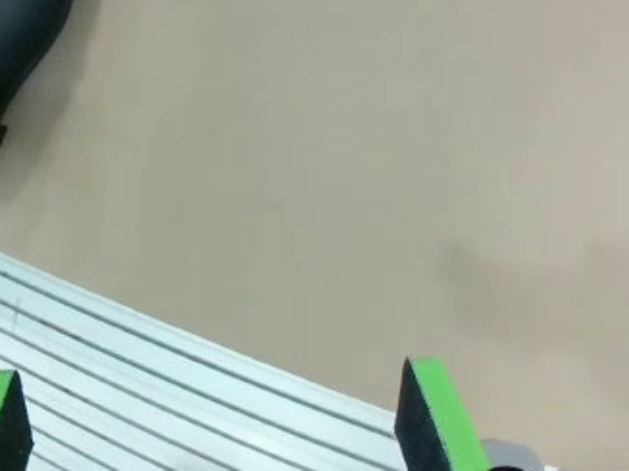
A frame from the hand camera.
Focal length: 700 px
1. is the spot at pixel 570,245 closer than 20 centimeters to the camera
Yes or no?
no
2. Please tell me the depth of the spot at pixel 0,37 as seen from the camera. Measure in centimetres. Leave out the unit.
39.5
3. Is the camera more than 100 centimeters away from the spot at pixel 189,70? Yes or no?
no
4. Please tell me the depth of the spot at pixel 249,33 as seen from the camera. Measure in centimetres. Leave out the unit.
42.5
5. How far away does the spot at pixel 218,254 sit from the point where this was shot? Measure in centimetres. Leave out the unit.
45.1
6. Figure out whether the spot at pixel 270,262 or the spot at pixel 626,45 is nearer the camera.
spot at pixel 626,45
